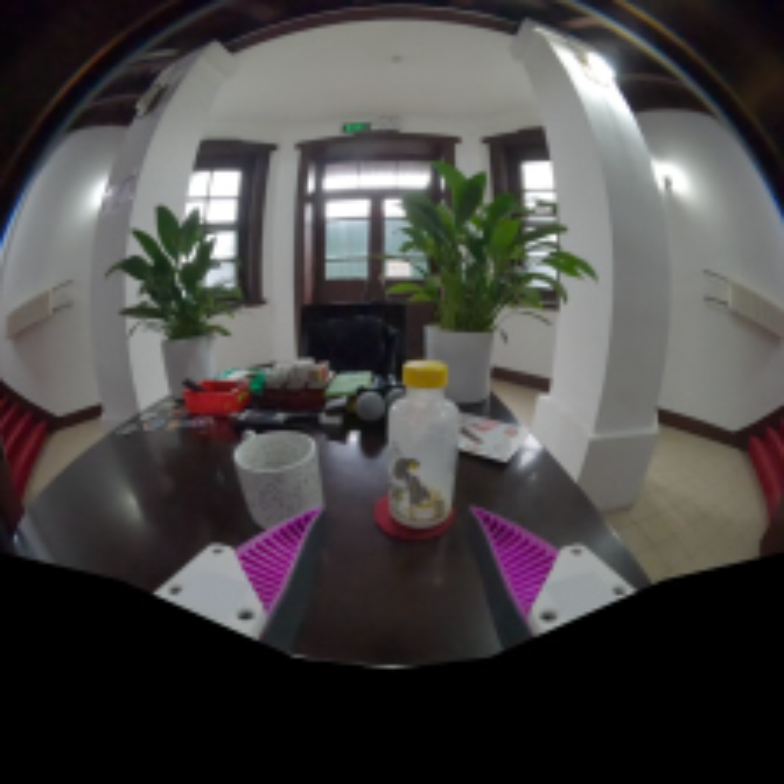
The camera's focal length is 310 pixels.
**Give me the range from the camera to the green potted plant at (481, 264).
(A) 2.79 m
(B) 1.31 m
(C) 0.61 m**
C

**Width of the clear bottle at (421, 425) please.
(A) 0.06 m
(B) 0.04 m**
A

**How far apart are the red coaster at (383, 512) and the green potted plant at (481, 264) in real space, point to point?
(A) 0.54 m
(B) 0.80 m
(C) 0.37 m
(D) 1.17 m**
A

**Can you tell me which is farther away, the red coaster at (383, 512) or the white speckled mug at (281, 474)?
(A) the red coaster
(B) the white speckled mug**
A

